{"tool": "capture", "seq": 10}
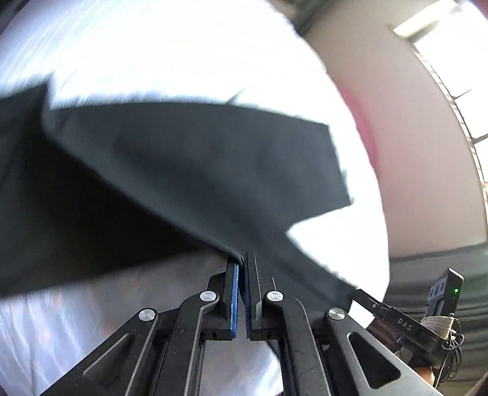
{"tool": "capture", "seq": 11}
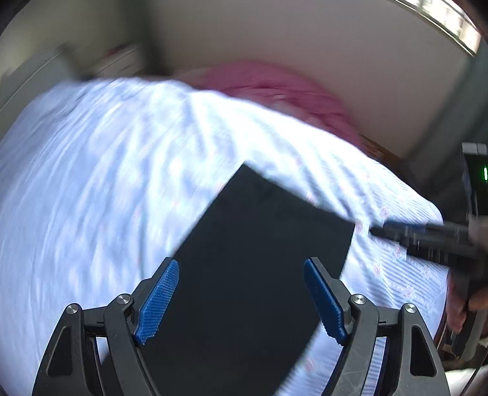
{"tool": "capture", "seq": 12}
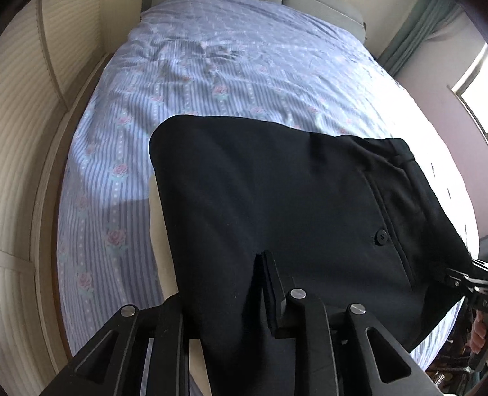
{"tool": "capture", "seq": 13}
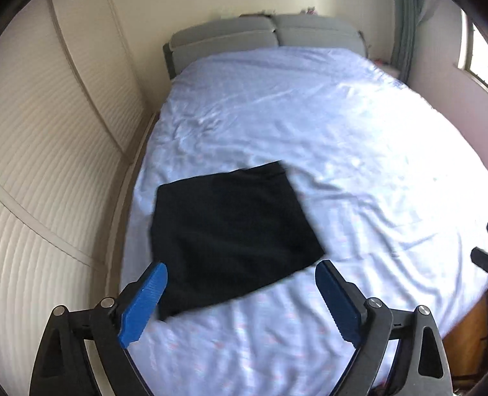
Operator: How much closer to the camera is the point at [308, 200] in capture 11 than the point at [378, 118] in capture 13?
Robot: 358 mm
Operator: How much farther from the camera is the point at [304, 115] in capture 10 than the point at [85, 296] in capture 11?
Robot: 184 mm
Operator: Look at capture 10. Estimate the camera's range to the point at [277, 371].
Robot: 204 mm
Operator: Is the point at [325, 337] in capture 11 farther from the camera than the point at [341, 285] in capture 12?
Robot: yes
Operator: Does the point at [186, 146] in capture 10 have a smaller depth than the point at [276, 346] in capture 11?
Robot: no
